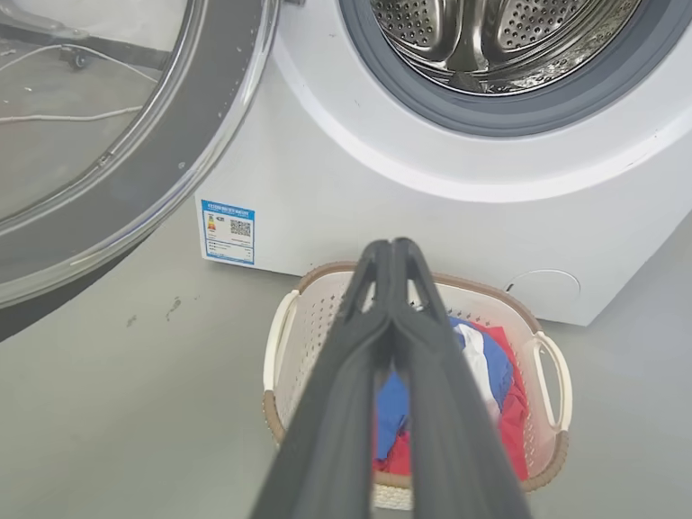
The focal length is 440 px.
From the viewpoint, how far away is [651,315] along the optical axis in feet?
2.46

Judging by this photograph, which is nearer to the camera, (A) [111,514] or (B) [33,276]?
(B) [33,276]

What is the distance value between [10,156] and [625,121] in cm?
52.8

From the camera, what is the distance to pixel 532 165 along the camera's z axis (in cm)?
49.2

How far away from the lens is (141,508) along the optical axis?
0.49 meters

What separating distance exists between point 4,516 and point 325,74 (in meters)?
0.54

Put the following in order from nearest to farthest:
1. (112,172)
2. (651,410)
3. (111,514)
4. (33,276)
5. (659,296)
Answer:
1. (33,276)
2. (112,172)
3. (111,514)
4. (651,410)
5. (659,296)

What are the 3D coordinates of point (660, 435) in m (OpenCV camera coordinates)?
(0.454, 0.260, 0.595)

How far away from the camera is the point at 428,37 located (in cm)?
75.6

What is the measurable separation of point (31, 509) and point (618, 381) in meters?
0.75

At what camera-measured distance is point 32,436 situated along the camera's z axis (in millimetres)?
526

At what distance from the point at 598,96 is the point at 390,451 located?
0.43m

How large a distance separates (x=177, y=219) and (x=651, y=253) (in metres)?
0.72

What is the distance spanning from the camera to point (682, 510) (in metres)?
0.53

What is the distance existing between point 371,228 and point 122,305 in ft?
1.16

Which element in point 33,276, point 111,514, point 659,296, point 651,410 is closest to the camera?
point 33,276

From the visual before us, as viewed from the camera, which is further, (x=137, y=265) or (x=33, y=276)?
(x=137, y=265)

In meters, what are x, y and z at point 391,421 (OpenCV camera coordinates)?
(0.047, 0.166, 0.465)

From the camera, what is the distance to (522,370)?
51.7 centimetres

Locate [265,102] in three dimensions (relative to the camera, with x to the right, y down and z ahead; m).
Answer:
(-0.085, -0.166, 0.470)

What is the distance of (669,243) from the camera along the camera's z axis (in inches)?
35.28

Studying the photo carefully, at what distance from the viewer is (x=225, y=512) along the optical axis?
492 mm

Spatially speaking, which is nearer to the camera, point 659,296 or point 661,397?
point 661,397
